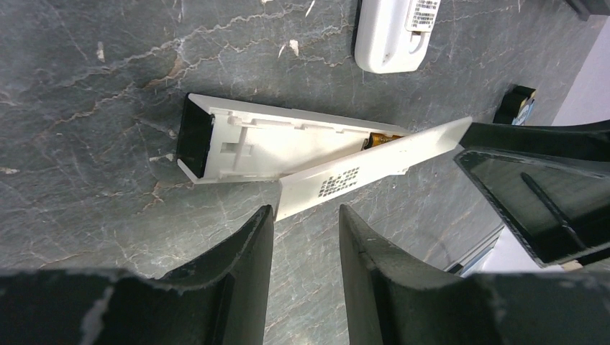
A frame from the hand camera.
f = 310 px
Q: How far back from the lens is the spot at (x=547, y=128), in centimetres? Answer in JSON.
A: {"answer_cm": 20.2}
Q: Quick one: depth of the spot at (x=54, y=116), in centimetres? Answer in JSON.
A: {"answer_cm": 9.6}
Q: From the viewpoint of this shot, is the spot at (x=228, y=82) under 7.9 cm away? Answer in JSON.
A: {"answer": false}
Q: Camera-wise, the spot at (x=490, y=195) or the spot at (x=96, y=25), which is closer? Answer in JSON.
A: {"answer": "spot at (x=96, y=25)"}
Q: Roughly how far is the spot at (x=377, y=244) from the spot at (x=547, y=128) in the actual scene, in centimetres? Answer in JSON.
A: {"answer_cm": 17.9}
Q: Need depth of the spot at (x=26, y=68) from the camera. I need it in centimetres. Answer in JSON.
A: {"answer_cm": 8.7}
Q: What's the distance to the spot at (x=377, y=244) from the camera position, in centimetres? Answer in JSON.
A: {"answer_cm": 9.6}
